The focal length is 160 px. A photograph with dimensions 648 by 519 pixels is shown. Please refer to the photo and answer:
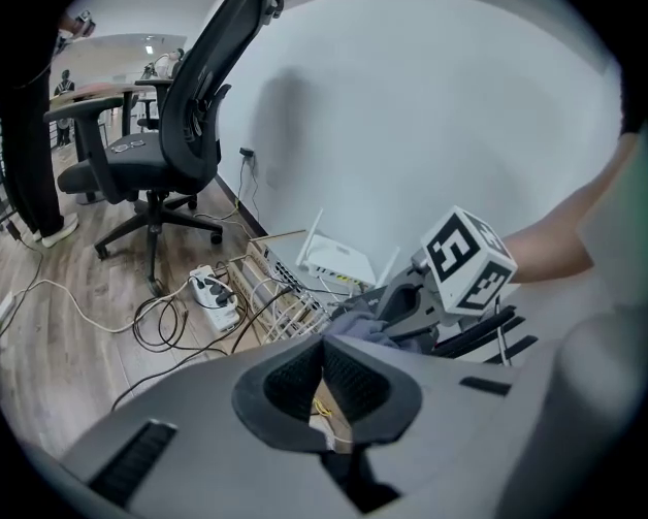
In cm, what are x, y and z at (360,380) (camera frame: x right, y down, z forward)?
(1.9, 6.3, 6.9)

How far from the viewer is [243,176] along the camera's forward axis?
822 mm

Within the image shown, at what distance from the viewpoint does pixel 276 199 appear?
68.8cm

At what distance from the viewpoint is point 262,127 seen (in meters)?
0.605

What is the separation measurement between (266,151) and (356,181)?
0.507 meters

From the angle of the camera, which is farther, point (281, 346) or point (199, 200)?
point (199, 200)

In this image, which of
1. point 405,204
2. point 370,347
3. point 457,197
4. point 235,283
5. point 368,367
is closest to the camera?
point 368,367

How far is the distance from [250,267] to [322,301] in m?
0.245

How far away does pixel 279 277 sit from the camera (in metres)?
0.349

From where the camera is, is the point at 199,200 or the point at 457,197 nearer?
the point at 457,197

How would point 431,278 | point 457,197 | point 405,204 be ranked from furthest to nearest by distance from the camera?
1. point 405,204
2. point 457,197
3. point 431,278

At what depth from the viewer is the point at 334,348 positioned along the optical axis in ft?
0.293

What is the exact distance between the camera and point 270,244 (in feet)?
1.148

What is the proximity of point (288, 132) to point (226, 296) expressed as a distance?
663 mm

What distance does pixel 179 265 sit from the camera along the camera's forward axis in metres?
0.560

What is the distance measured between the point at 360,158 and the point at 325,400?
26.86 inches

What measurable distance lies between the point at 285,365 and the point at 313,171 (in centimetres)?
58.5

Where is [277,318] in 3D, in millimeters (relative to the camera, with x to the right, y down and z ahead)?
(-125, 158, 394)

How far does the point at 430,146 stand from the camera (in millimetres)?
283

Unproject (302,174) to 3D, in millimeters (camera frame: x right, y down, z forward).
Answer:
(-80, -325, 552)

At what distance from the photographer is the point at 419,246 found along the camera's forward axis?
0.388 m

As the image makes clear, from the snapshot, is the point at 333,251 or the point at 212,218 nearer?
the point at 333,251

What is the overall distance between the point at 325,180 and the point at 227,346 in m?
0.622
